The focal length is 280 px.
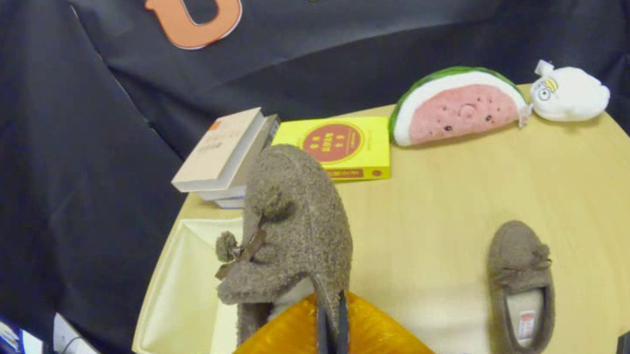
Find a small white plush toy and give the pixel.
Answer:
(569, 94)

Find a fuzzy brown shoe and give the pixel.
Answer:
(289, 234)

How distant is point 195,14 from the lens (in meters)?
0.663

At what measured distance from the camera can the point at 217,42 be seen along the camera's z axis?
73.4cm

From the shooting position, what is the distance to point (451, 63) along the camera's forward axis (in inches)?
26.94

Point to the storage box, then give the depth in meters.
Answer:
(177, 293), 0.356 meters

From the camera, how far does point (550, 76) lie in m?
0.410

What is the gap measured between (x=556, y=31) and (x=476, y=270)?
34.31 inches

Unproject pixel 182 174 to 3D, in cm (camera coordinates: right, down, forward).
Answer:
(-31.7, -0.4, 61.4)

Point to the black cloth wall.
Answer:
(42, 156)

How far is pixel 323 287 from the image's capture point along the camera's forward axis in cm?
12.4

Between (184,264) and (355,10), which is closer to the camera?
(184,264)

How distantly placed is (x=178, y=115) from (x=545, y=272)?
3.763ft

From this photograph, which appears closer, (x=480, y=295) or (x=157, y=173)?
(x=480, y=295)

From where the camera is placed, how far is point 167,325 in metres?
0.304

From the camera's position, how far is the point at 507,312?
0.233 metres

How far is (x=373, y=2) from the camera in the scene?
0.595 meters

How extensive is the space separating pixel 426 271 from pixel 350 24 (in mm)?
711

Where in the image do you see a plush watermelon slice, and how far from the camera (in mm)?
(459, 106), 474 mm

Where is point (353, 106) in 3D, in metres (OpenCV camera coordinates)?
(0.119, -0.254, 0.846)

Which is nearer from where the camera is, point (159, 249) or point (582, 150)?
point (582, 150)

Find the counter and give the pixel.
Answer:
(586, 199)

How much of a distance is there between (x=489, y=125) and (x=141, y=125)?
44.90 inches
